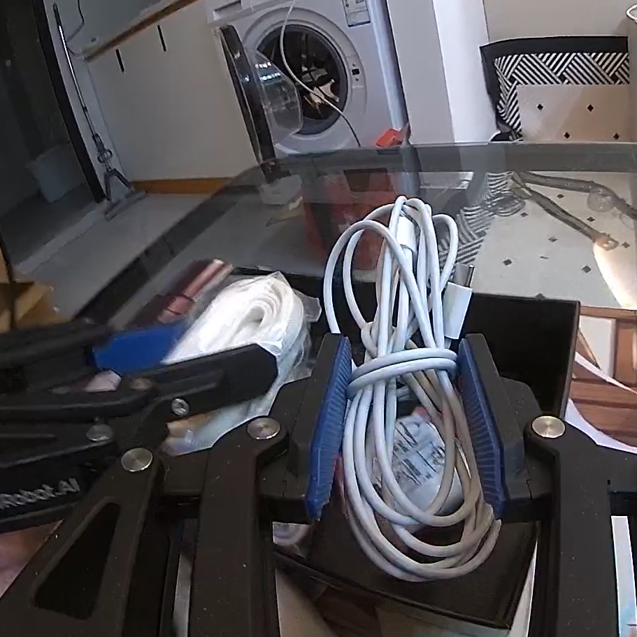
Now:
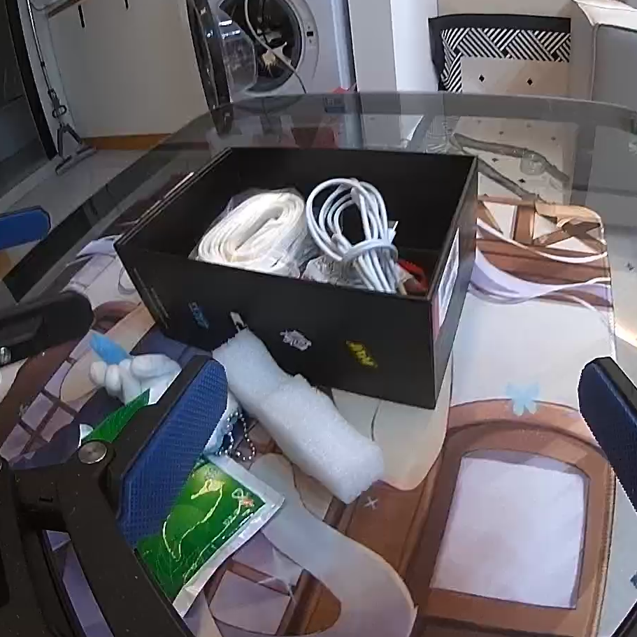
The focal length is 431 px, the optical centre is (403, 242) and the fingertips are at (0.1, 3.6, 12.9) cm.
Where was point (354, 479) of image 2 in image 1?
out of view
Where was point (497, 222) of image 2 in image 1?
[594, 352]
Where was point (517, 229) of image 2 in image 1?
[618, 358]
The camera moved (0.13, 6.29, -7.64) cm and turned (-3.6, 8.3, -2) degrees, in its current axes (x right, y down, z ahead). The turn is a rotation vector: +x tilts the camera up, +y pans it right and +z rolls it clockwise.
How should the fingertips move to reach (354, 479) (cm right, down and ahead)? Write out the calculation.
Same point in image 1: out of view, so can't triangulate
Estimated depth ≈ 13.6 cm
Right of the camera ≈ -1.8 cm
Down from the camera ≈ 8.4 cm
Offset = (right, down, depth) − fingertips = (-1.8, 8.4, 13.6) − (0.1, 3.6, 12.9) = (-1.9, 4.8, 0.7) cm
Between the fingers? no
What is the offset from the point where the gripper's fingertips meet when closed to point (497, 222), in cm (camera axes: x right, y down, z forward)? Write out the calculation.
Same point in image 1: (594, 352)
Lens distortion: too large to triangulate
Estimated depth ≈ 31.1 cm
Right of the camera = (x − centre x) × depth / focal length = (497 − 403) × 31.1 / 431 = 6.8 cm
Down from the camera = (y − centre y) × depth / focal length = (222 − 242) × 31.1 / 431 = -1.4 cm
Offset = (right, down, depth) − fingertips = (6.8, -1.4, 31.1) − (0.1, 3.6, 12.9) = (6.7, -5.0, 18.2) cm
Between the fingers? no
